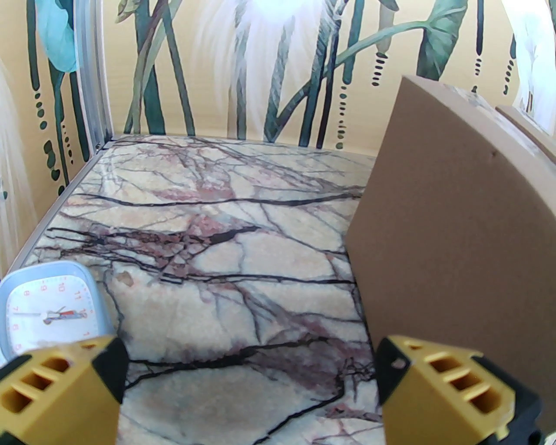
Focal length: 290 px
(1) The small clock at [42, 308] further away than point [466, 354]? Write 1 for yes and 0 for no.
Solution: 1
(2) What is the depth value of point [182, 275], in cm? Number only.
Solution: 23.2
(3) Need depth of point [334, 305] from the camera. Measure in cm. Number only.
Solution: 21.9
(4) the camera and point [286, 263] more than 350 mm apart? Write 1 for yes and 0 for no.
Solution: 0
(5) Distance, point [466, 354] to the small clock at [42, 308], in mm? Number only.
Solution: 234
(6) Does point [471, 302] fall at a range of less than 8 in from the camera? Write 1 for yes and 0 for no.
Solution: 1
